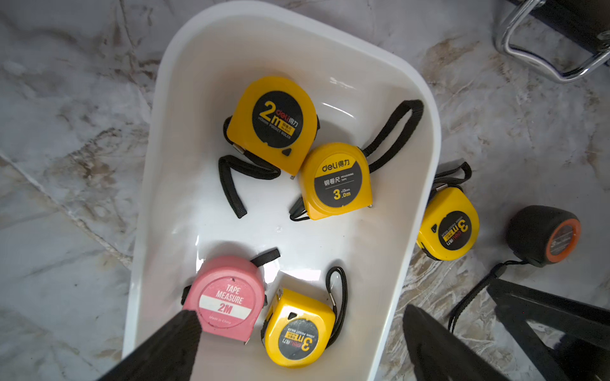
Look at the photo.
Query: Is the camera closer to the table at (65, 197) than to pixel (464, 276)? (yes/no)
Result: Yes
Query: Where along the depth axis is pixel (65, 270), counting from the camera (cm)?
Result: Pixel (65, 270) sits about 16.4 cm away.
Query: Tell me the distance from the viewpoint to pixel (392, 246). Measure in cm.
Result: 15.6 cm, roughly.
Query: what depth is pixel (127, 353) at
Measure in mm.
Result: Approximately 121 mm.
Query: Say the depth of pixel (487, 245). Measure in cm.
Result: Somewhere near 24.3 cm.
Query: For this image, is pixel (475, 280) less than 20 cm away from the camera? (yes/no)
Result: No
